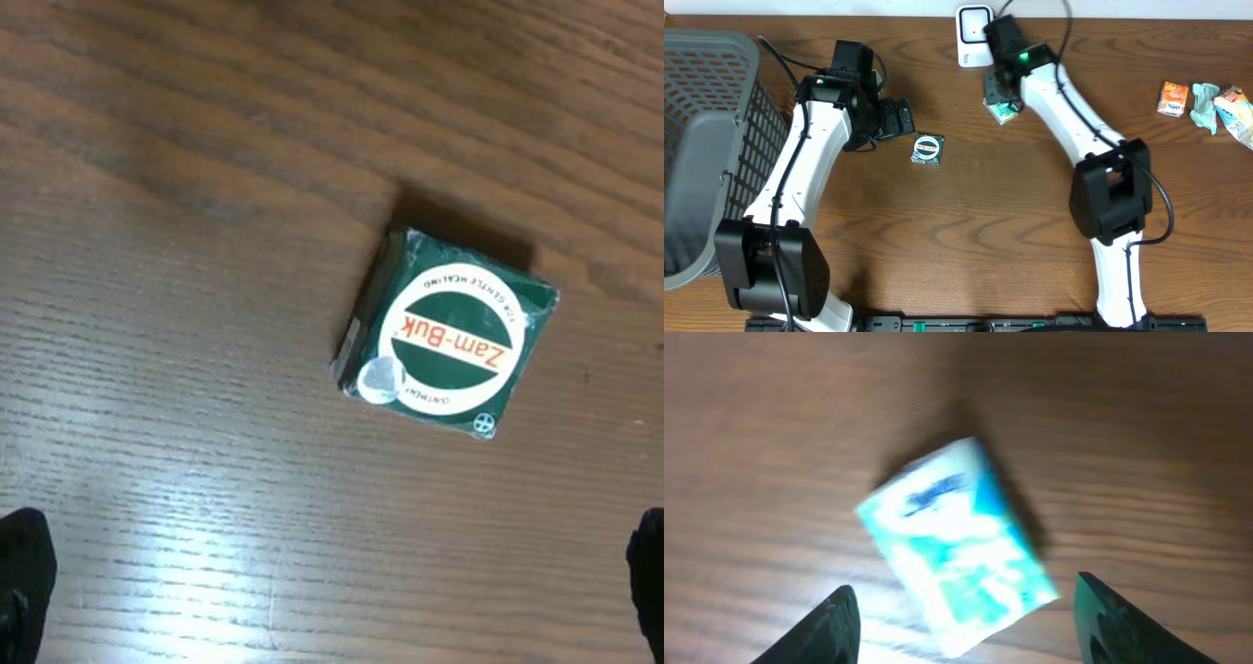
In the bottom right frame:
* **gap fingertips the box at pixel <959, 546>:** 4.4 cm
